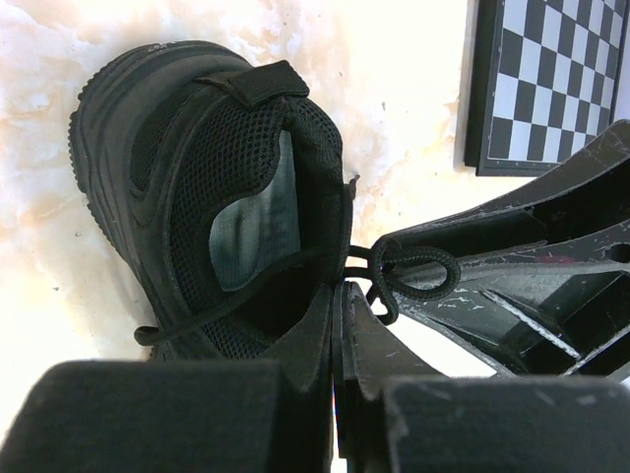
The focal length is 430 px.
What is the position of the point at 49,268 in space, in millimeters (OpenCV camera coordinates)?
(-117, 14, 195)

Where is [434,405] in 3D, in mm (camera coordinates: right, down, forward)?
(9, 13, 31)

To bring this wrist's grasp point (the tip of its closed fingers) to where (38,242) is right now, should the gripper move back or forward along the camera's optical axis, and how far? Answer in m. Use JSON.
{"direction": "forward", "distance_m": 0.041}

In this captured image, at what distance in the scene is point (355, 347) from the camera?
0.286ft

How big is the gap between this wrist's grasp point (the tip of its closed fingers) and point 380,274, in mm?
15

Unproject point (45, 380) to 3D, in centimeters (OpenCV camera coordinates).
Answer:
(-2.1, 1.1, 3.5)

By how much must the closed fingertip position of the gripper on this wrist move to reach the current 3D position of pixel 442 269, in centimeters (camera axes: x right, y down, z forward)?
(3.7, -0.8, 0.1)

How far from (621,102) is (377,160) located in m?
0.447

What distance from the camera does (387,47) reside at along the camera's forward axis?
29.4 centimetres

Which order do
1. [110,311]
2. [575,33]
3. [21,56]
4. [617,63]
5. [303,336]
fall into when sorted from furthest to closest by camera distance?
[617,63] → [575,33] → [110,311] → [21,56] → [303,336]

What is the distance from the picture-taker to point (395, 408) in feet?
0.105

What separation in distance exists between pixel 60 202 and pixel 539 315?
20.6 cm

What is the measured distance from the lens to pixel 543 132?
418 mm

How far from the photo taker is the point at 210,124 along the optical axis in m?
0.126

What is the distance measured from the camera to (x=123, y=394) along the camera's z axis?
3.3 centimetres

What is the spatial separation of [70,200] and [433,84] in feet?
0.871

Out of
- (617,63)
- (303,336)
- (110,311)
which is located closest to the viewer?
(303,336)

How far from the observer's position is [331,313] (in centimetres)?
10.9

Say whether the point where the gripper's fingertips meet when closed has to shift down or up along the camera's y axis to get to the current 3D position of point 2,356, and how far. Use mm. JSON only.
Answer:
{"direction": "down", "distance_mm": 32}

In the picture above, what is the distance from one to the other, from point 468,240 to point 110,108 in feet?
0.480

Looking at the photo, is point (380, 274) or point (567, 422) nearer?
point (567, 422)

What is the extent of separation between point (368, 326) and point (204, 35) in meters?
0.183

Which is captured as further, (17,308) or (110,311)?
(110,311)

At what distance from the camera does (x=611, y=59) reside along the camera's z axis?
1.648 ft

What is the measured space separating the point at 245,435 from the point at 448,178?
361mm

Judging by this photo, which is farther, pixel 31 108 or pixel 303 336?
pixel 31 108

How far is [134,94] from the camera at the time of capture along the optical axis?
15.6 centimetres
